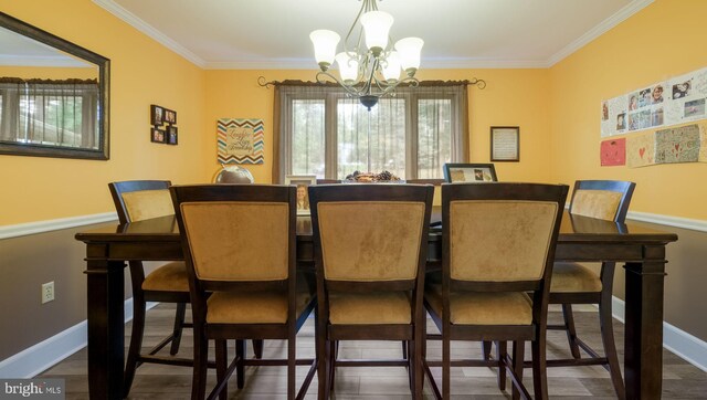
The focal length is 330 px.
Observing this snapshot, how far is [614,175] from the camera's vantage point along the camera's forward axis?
2.75 meters

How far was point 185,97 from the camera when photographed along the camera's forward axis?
3484 millimetres

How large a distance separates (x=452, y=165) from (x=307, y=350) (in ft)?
6.48

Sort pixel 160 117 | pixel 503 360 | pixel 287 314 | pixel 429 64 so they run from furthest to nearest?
pixel 429 64
pixel 160 117
pixel 503 360
pixel 287 314

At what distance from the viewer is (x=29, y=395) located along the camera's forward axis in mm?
1604

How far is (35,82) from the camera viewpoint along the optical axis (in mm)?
1888

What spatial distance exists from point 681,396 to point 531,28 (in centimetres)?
279

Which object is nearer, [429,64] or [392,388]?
[392,388]

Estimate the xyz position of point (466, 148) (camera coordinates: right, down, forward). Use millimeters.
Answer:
(1264, -573, 3664)

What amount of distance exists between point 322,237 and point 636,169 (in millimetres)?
2664

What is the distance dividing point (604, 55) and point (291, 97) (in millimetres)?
3046

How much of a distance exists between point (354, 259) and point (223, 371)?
89 centimetres

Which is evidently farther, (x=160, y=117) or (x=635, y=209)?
(x=160, y=117)

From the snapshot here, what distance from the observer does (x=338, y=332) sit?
1.28 meters

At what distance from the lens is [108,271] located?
139 cm

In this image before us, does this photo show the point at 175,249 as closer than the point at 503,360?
Yes

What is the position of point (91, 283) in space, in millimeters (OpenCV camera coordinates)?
(-1101, 350, 1378)

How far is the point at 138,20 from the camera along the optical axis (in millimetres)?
2754

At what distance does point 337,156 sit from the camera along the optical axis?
3746mm

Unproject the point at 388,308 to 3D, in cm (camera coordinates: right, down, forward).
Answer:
(14, 43, 130)

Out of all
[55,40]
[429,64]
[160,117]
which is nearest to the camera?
[55,40]

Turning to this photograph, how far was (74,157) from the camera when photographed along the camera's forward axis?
2164 millimetres

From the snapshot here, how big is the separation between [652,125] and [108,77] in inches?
158
